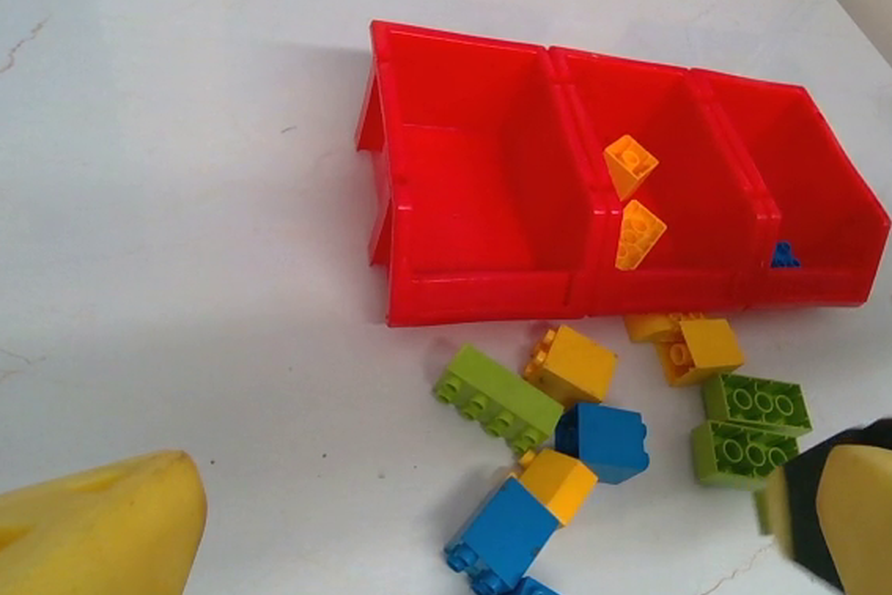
**Question:** If this photo were flipped left-to-right, would the lime green lego seen at (741,400) appear to the left or right of the blue brick seen at (504,535)?
**Answer:** left

**Question:** If you faced the camera, which of your ears, right or left, would be nearer to the lime green lego seen at (741,400)?
**Answer:** left

**Question:** With scissors working down from the picture's top, which of the blue brick seen at (504,535) or the lime green lego seen at (741,400) do they reach first?
**Answer:** the lime green lego

